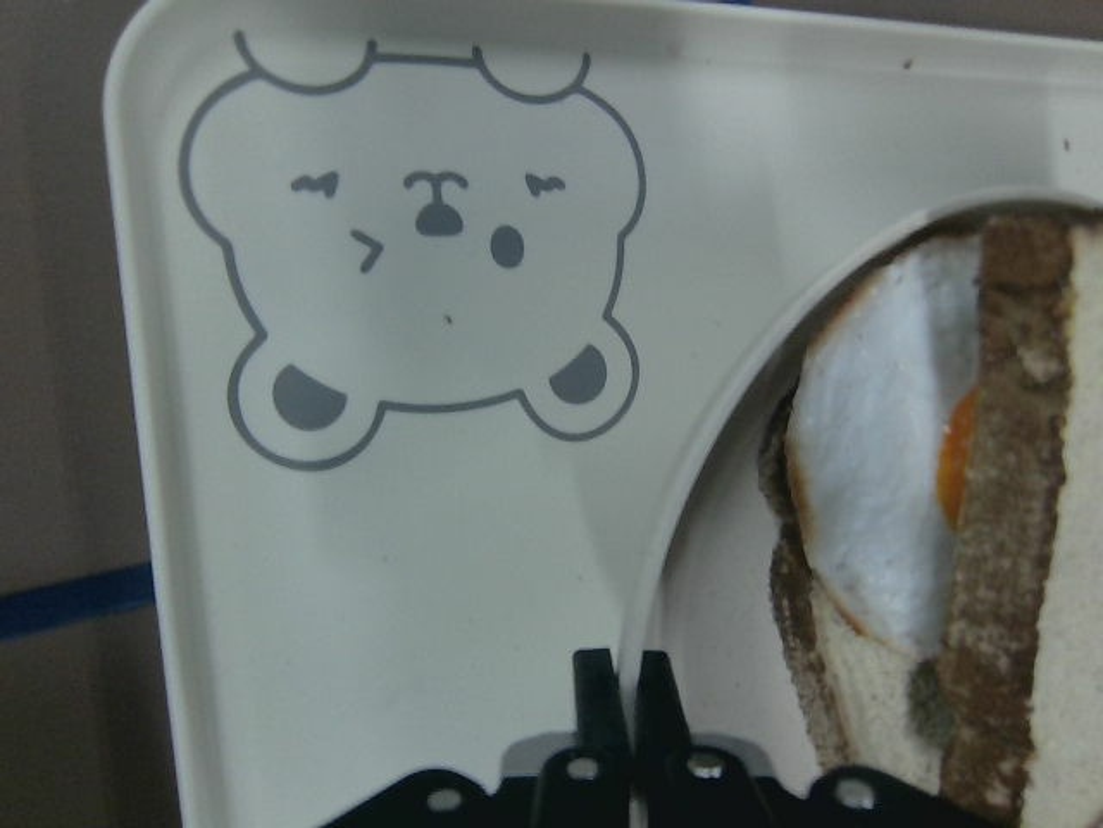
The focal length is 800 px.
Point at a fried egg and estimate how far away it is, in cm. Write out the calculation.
Pixel: (869, 464)
Edge pixels: (852, 621), (905, 252)
Span in the image = sqrt((905 - 852)^2 + (621 - 252)^2) = 373 px
Actual span: about 8.0 cm
Depth = focal length * actual span / span in the image = 800 * 8.0 / 373 = 17.2 cm
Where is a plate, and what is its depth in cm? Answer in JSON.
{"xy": [716, 464], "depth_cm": 18.4}
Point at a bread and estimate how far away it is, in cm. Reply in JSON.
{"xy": [1017, 518], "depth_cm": 15.6}
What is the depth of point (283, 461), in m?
0.18
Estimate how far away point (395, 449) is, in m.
0.19
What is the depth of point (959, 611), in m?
0.16
